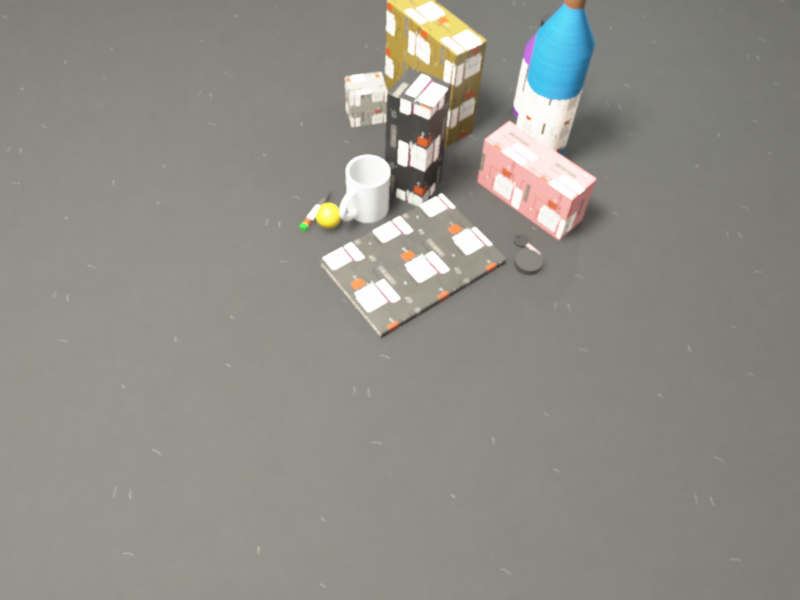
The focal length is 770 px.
**Question:** From where the camera stands, is the cap at (x=528, y=262) or pixel (x=661, y=104) closer? Return JSON.
**Answer:** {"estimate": "cap at (x=528, y=262)"}

**Question:** From where the camera stands, is the book at (x=411, y=264) or pixel (x=636, y=517) closer? Return JSON.
**Answer:** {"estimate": "pixel (x=636, y=517)"}

**Question:** Quick one: depth of the box at (x=535, y=180) in cm? Return JSON.
**Answer:** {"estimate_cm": 119}

**Question:** Estimate, in the real 3D scene, the distance from the book at (x=411, y=264) to the cap at (x=528, y=262). (Unit: cm) Return JSON.
**Answer:** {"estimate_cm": 18}

**Question:** What's the camera's distance to the marker at (x=313, y=213) in cm? Return JSON.
**Answer:** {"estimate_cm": 123}

**Question:** Guess how far pixel (x=659, y=266) is from the lens. (Unit: cm) Return JSON.
**Answer:** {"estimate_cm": 121}

